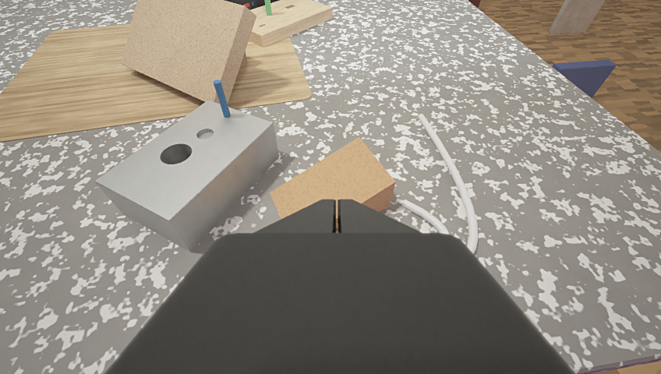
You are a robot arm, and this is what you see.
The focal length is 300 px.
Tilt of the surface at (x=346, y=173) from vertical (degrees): 69
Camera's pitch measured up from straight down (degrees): 41
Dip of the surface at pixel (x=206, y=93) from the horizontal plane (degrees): 47
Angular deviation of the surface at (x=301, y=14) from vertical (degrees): 89
